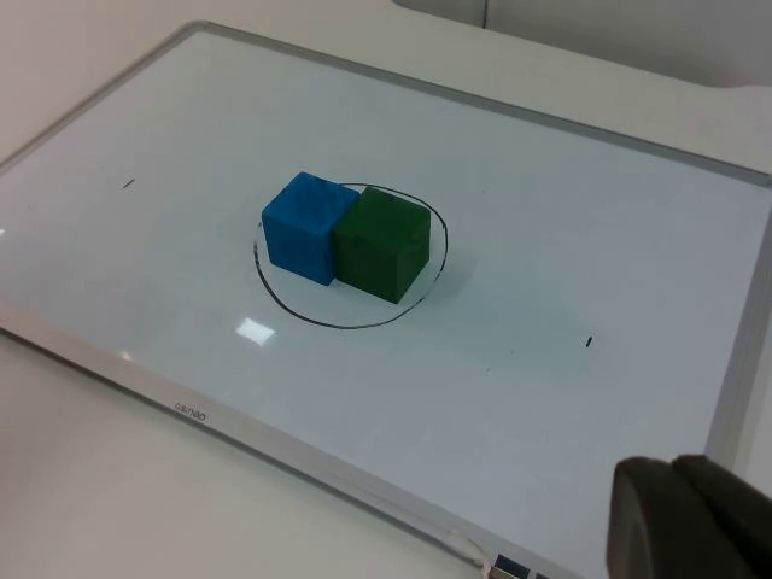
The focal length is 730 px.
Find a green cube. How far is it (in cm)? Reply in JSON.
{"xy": [384, 247], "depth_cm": 46.8}
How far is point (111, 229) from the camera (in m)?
0.559
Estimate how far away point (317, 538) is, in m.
0.397
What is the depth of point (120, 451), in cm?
43.5
